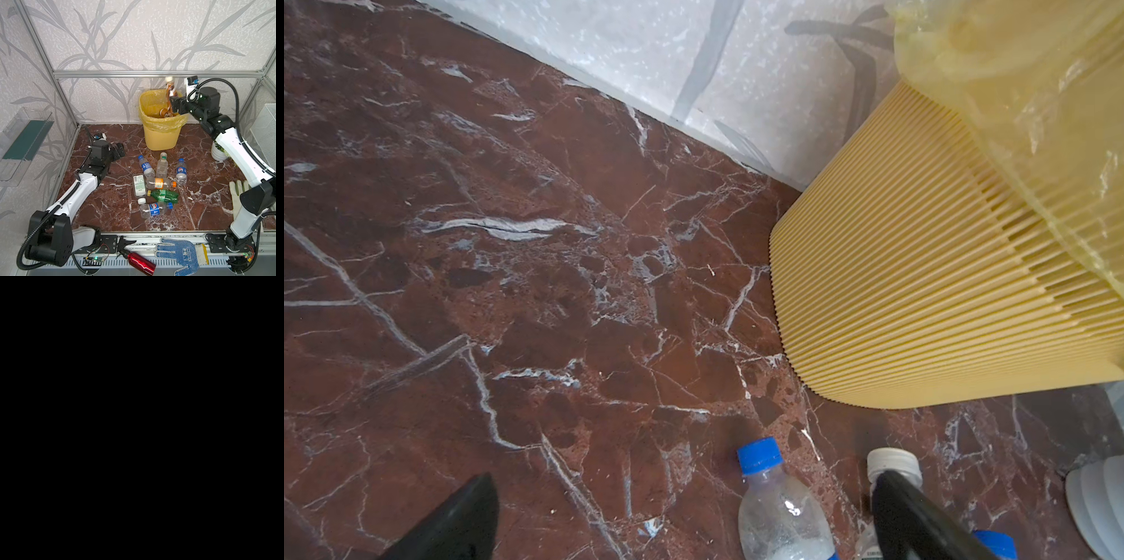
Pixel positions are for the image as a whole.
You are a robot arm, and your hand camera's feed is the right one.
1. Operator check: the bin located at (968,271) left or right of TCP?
right
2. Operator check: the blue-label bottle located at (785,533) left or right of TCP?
right
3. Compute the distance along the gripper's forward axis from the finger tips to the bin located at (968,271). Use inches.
about 5.1 in
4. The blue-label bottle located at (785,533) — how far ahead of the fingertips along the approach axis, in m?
about 0.087 m
